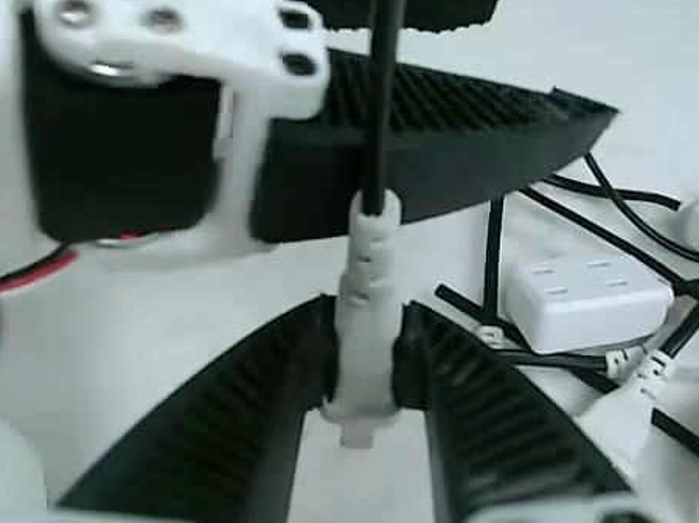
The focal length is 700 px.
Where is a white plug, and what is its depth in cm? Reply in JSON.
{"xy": [362, 343], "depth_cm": 12.0}
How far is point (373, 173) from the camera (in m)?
0.102
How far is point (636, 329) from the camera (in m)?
0.248
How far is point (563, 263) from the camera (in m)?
0.256
